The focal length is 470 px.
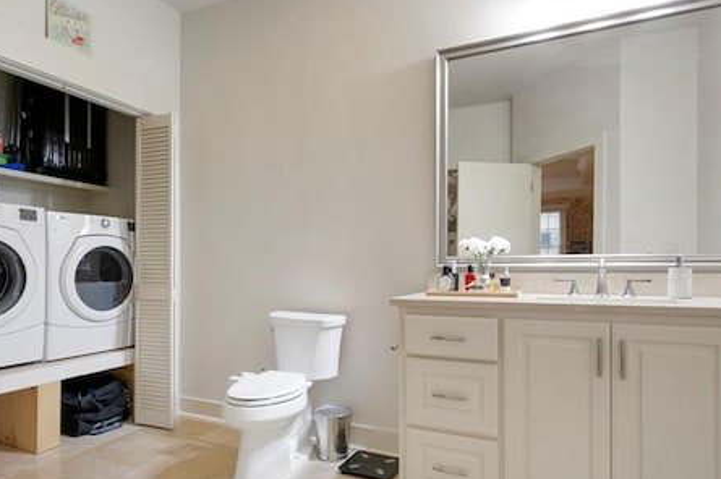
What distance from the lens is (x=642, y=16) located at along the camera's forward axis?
6.80ft

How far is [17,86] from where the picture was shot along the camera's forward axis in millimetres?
2947

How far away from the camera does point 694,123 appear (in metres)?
1.99

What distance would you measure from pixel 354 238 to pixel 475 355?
3.38ft

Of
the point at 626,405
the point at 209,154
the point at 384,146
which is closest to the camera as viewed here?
the point at 626,405

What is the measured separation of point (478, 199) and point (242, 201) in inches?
54.8

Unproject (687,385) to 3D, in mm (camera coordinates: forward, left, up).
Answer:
(1483, -995, -453)

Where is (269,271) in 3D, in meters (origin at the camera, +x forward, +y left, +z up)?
(2.75, 0.54, -0.19)

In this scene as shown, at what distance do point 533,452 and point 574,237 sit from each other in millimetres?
956

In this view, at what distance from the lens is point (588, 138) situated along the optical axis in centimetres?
216

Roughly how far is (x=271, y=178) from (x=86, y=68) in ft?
3.66

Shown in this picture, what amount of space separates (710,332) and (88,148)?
3521mm

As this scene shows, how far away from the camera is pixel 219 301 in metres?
2.89

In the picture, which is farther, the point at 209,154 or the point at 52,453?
the point at 209,154

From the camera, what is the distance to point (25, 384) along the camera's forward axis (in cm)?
217

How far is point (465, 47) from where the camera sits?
235 centimetres

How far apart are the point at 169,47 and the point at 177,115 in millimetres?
435

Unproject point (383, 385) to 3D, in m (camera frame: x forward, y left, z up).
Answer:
(2.43, -0.11, -0.77)

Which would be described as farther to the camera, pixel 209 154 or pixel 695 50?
pixel 209 154

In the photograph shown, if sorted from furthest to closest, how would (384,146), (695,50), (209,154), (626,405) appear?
(209,154), (384,146), (695,50), (626,405)

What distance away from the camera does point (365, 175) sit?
255 cm

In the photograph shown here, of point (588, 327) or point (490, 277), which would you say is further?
point (490, 277)

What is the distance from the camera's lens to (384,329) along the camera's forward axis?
96.3 inches
